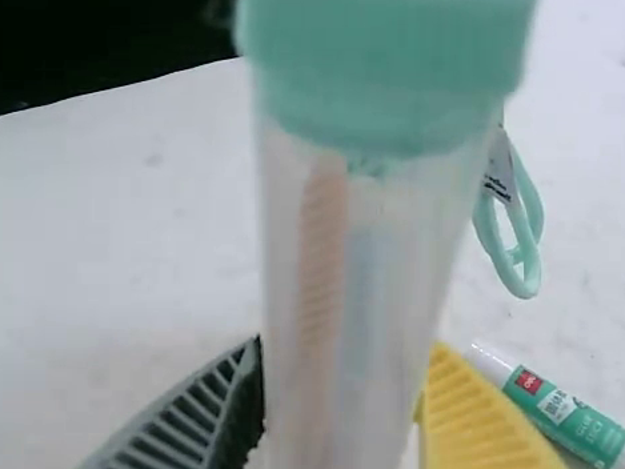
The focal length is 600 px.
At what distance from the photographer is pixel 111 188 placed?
14.25 inches

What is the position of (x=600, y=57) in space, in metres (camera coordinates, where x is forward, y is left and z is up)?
(0.460, -0.216, 0.133)

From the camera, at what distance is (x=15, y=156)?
0.385m

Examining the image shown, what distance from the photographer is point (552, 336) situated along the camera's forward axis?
0.914 ft

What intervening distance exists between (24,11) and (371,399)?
0.560 m

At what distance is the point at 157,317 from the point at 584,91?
1.082ft

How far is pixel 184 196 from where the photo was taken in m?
0.357

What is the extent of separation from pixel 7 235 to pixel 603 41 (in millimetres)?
447

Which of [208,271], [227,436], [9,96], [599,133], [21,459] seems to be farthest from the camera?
[9,96]

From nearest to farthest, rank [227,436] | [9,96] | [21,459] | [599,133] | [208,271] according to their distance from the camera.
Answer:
[227,436] → [21,459] → [208,271] → [599,133] → [9,96]

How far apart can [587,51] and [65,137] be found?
38.6 cm

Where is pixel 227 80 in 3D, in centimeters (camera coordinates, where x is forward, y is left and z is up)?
(44.7, 6.3, 11.4)

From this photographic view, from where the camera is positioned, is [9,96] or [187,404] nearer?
[187,404]

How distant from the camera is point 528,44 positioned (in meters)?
0.474

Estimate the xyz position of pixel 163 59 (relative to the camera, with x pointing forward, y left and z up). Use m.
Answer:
(0.653, 0.162, 0.190)

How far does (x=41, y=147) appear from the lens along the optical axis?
1.285 feet

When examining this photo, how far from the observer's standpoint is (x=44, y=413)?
254 mm

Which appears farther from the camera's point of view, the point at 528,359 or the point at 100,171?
the point at 100,171

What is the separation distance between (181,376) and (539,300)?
0.173 meters

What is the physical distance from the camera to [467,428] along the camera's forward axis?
0.104 meters

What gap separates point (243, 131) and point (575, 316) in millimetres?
233

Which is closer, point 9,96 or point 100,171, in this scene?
point 100,171

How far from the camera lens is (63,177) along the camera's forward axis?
0.369 meters
